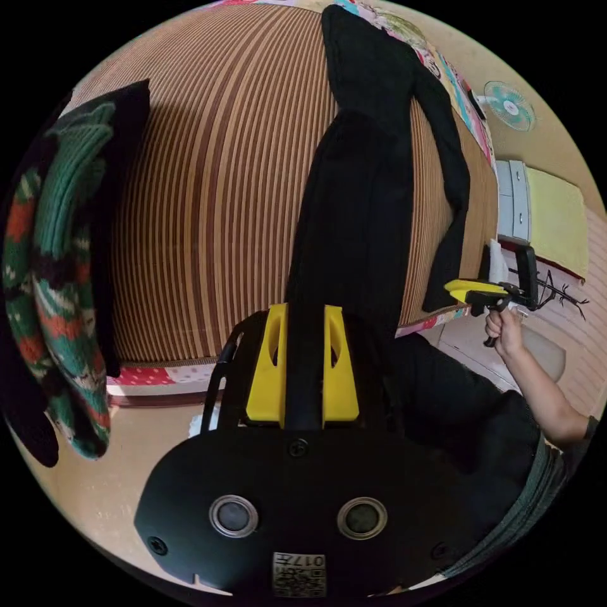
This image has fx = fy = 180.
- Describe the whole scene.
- A fisheye view looks down on a brown striped surface with black clothing spread over it and a folded patterned knit garment on the left. A black and yellow gripper is in the foreground, and a person on the right holds another black and yellow device. A fan and a small set of drawers topped with a yellow cloth stand in the background.
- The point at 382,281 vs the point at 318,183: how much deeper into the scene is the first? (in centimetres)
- 12.9 cm.
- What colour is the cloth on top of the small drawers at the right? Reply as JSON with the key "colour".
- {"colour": "yellow"}
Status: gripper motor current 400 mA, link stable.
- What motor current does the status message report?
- The reported gripper motor current is 400 mA.
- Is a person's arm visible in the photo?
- Yes, on the right side.
